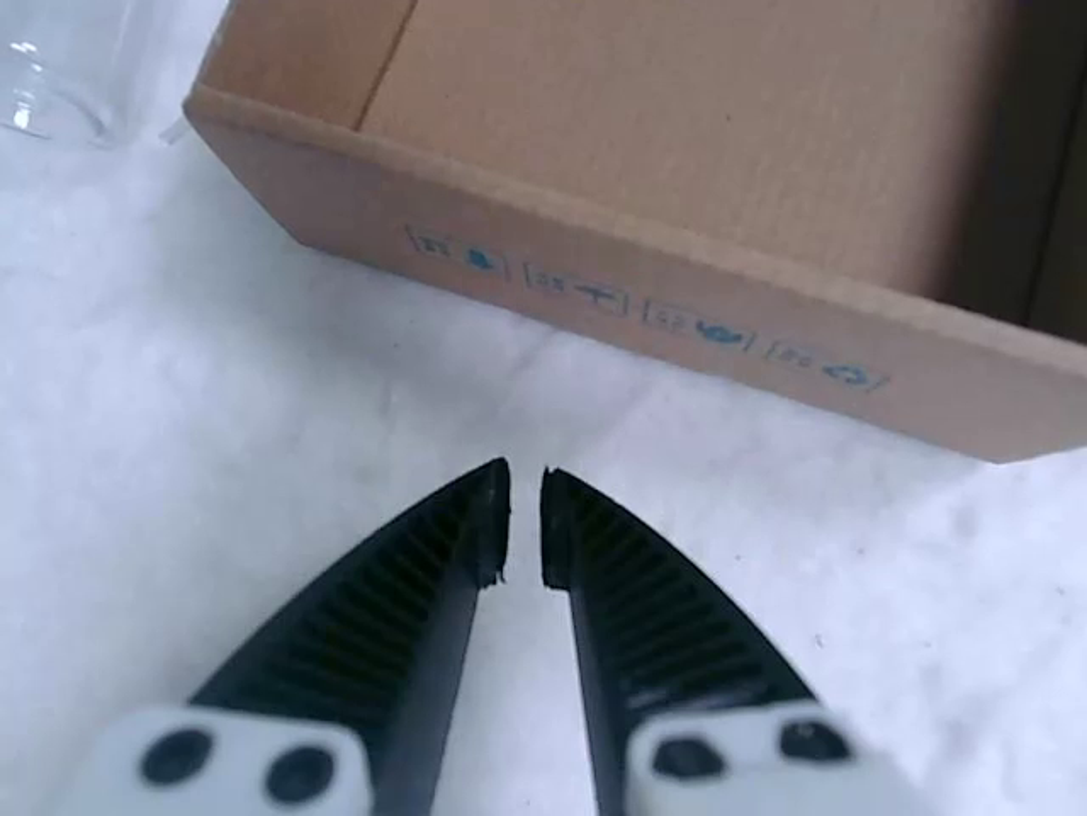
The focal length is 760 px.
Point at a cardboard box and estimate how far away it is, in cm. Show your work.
Position in the image: (787, 196)
Opposite edges: (289, 230), (1048, 230)
Apparent size = 1048 - 289 = 759 px
Real size: about 16.5 cm
Distance = focal length * real size / apparent size = 760 * 16.5 / 759 = 16.5 cm
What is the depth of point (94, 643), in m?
0.156
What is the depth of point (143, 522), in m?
0.163
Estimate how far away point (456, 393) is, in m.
0.168
